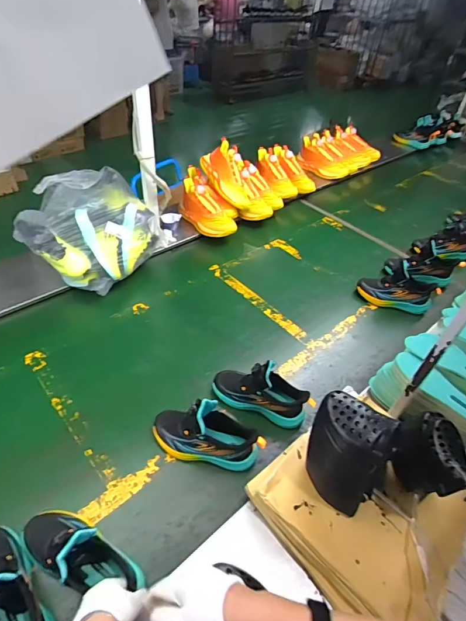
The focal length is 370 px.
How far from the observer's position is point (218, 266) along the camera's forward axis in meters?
1.191

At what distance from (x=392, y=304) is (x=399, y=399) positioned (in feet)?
1.281

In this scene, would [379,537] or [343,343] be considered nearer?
[379,537]

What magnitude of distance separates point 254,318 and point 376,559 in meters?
0.627

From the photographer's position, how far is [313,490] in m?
0.654

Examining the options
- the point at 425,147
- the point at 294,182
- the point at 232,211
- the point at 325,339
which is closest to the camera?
the point at 325,339

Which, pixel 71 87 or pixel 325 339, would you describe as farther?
pixel 325 339

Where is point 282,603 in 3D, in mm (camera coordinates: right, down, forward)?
(54, 318, 390)

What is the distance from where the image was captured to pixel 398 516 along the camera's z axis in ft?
2.050

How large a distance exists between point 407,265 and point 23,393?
3.672 ft

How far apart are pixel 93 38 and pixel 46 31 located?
0.023 meters

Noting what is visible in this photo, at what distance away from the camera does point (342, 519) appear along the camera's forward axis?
0.620 metres

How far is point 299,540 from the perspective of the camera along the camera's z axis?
1.963 feet

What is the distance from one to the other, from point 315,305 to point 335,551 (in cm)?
74.4

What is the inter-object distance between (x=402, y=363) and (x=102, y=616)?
26.38 inches

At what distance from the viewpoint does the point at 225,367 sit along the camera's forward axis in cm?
90.6

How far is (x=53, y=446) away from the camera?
2.438ft

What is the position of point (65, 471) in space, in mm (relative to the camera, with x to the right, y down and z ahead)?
(-329, 316, 715)

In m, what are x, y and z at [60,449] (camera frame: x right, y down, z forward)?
(-0.349, 0.283, 0.741)

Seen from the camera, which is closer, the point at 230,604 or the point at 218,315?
the point at 230,604

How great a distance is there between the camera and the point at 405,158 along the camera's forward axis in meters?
1.941

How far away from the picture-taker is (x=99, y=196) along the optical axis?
3.481 ft

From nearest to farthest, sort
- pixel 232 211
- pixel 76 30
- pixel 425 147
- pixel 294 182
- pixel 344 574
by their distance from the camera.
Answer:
pixel 76 30 → pixel 344 574 → pixel 232 211 → pixel 294 182 → pixel 425 147
